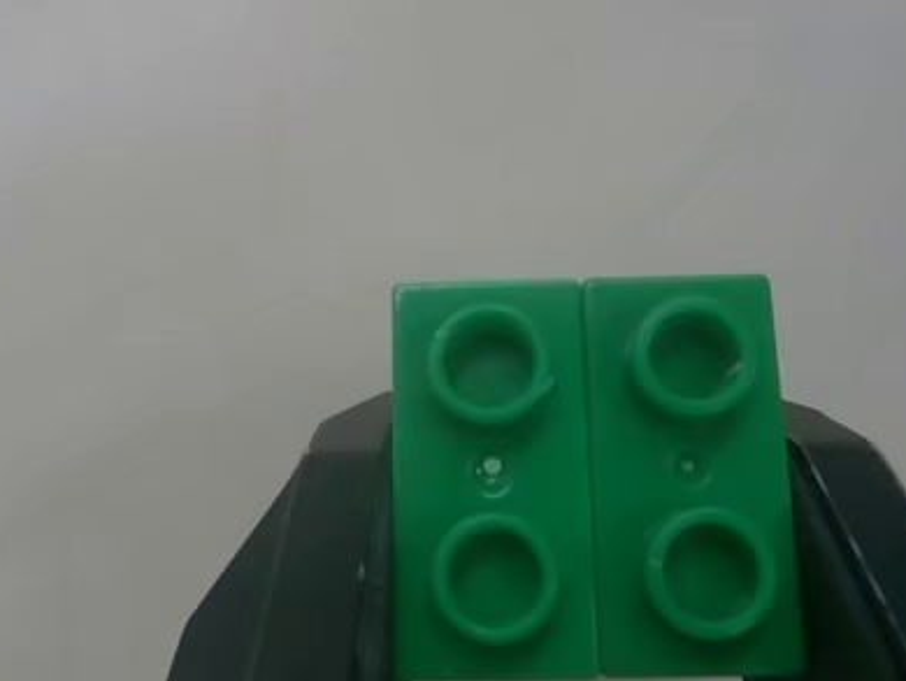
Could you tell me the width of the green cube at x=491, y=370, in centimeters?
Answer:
Approximately 1.6 cm
